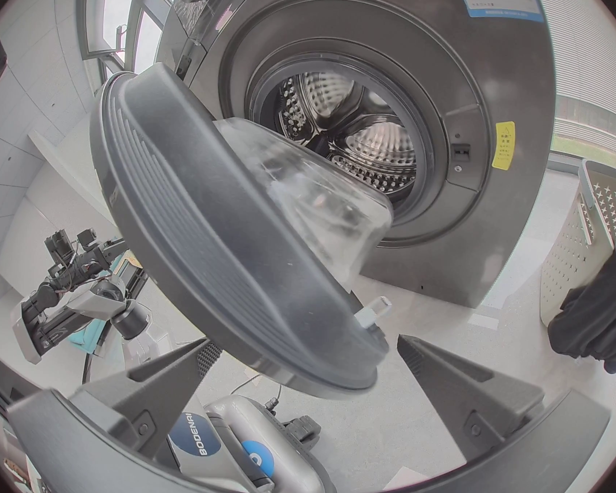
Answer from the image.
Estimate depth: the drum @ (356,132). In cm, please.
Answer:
51.8 cm
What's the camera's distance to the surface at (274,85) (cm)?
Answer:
20.8 cm
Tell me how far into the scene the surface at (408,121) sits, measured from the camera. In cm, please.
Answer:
16.8 cm
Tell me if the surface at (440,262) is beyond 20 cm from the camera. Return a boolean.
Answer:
true
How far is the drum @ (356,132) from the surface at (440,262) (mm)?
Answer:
441 mm
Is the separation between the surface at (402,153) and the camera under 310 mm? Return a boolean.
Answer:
false
